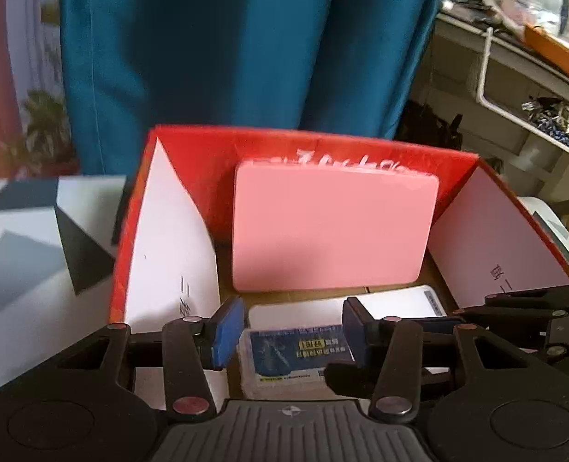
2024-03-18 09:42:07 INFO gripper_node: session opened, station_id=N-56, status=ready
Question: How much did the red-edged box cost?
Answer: I can't tell the price of the box from a photo.

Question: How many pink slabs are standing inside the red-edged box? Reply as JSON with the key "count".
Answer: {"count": 1}

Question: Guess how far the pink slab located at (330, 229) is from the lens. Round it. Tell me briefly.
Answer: The camera sees the pink slab located at (330, 229) at a depth of 28 centimeters.

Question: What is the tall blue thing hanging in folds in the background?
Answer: A blue curtain

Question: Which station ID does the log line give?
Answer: N-56

